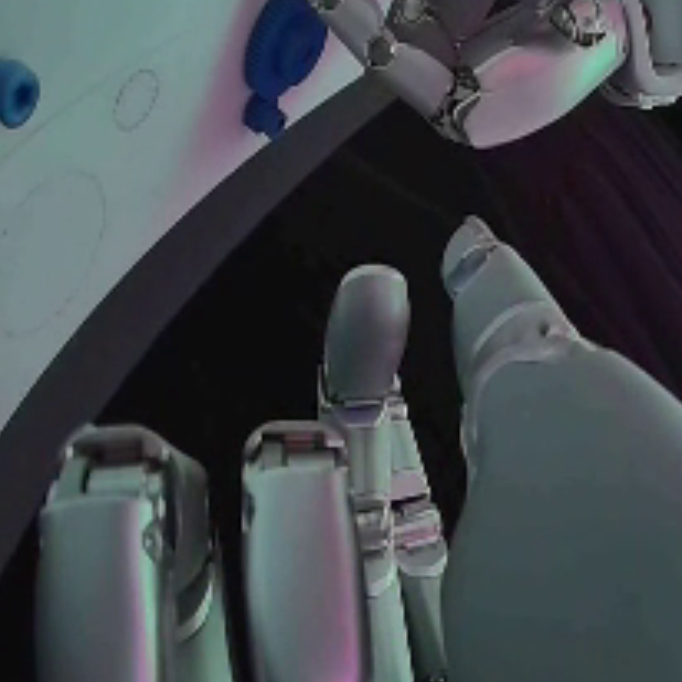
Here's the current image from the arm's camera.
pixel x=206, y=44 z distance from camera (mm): 202
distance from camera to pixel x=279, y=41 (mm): 231
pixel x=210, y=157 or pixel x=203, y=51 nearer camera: pixel x=203, y=51
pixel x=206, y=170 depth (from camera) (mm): 274
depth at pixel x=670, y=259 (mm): 1345
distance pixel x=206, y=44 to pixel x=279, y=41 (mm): 45
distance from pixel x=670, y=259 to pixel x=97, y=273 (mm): 1750
